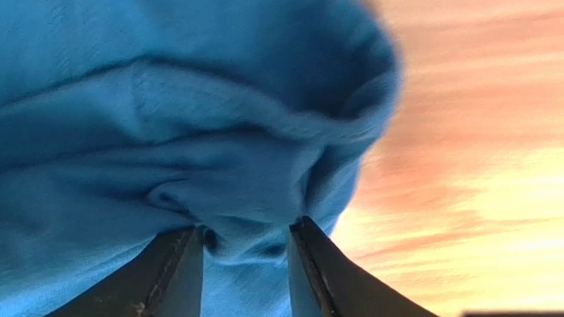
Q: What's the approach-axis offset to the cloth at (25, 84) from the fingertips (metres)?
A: 0.01 m.
